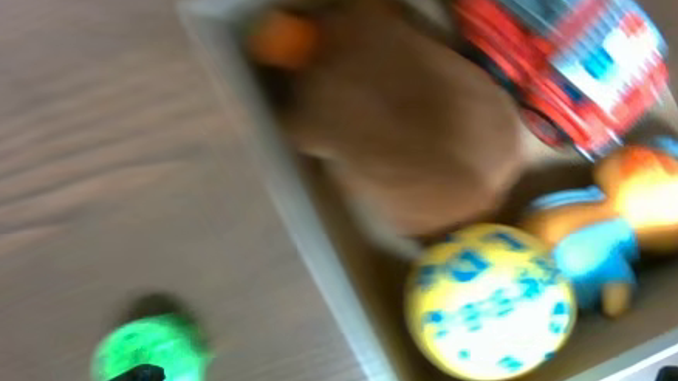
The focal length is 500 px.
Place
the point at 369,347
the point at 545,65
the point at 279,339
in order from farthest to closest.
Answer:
the point at 279,339
the point at 545,65
the point at 369,347

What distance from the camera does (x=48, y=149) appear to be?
0.31 meters

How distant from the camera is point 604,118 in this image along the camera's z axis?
0.659 ft

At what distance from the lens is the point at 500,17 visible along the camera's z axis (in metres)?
0.21

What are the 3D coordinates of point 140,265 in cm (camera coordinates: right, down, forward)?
(-11.4, 4.4, 30.4)

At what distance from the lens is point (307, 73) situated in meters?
0.20

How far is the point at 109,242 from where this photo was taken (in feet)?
1.01

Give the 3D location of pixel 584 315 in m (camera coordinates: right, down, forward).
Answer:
(0.112, 0.057, 0.215)

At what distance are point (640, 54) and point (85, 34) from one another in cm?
28.9

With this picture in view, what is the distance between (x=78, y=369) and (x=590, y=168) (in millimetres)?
315

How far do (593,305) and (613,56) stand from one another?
107 millimetres

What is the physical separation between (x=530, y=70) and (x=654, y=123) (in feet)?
0.30

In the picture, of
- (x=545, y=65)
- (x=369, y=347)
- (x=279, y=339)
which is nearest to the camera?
(x=369, y=347)

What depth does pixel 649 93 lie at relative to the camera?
200 millimetres

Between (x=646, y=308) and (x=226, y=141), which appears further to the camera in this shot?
(x=226, y=141)

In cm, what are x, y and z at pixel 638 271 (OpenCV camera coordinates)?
(14.5, 3.9, 22.5)

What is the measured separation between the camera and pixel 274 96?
20.9cm

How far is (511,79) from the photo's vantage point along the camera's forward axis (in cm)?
22.4

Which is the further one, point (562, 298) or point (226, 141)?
point (226, 141)

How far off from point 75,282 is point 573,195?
0.922ft

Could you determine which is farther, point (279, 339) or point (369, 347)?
point (279, 339)

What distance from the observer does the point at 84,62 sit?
0.31 meters

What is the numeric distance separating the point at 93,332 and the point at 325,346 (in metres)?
0.14
